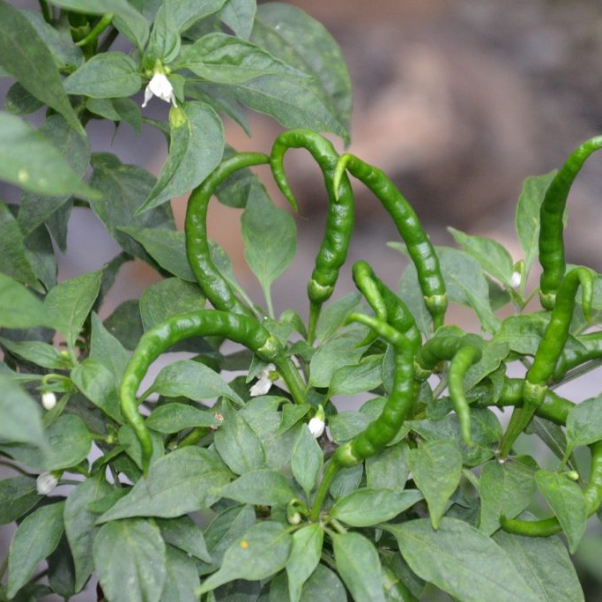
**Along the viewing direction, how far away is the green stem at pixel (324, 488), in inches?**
about 24.4 in

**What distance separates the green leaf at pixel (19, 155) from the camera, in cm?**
about 53.0 cm

